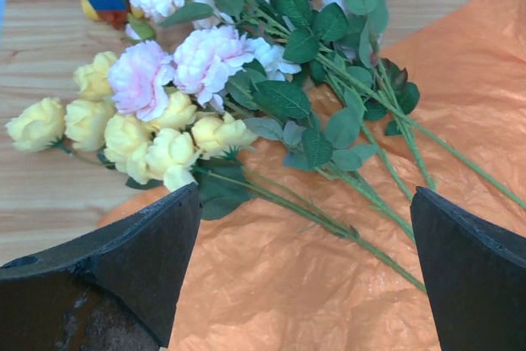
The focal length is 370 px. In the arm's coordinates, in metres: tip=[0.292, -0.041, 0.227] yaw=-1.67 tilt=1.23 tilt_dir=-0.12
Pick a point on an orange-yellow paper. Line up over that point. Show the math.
Orange-yellow paper: at (288, 291)
Where the gripper would land: (289, 243)
Error right in the image: about 0.000 m
Error up in the image: about -0.043 m
Image right, in the arm's axes = (cos(yaw), sin(yaw)) = (cos(-1.67), sin(-1.67)) = (-0.099, -0.995)
Image up, in the arm's axes = (-sin(yaw), cos(yaw)) = (0.995, -0.099)
Move = error right * image right + error up * image up = 0.000 * (-0.099, -0.995) + (-0.043) * (0.995, -0.099) = (-0.043, 0.004) m
Target = tip + move = (0.292, -0.041) + (-0.043, 0.004) = (0.249, -0.037) m
Distance to move = sqrt((-0.043)^2 + 0.004^2) = 0.043 m
Lined up to begin with (within 0.02 m)? 0.043 >= 0.02, so no
